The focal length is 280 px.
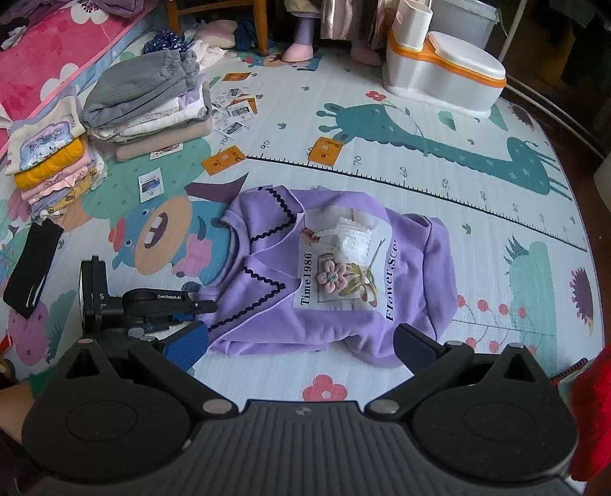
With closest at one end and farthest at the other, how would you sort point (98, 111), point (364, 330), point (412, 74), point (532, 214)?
point (364, 330) → point (98, 111) → point (532, 214) → point (412, 74)

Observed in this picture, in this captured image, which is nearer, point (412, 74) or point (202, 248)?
point (202, 248)

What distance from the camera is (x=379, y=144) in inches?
22.94

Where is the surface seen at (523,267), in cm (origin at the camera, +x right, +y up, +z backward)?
(45.4, -1.8, -44.7)

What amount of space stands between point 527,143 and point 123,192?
3.782ft

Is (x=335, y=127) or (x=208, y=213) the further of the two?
(x=335, y=127)

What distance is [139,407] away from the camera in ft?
0.166

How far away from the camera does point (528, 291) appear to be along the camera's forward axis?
424mm

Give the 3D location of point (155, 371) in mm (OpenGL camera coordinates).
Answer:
(-41, -32, -68)

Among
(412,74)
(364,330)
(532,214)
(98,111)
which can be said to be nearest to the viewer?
(364,330)

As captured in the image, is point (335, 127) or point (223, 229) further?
point (335, 127)

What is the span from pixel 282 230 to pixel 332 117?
0.368 metres

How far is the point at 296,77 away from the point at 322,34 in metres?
0.195

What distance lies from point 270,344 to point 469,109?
0.842 meters

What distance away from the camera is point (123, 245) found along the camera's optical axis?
465mm

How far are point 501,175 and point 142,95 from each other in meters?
0.831

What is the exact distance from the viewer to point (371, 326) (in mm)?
343

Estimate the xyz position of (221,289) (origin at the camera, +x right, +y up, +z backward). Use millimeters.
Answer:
(-120, -47, -419)

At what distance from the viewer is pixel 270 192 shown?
458 mm

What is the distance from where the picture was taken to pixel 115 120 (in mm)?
424

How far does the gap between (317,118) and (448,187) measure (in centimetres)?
34.0

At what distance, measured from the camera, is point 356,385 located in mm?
364

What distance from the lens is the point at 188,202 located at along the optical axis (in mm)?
506
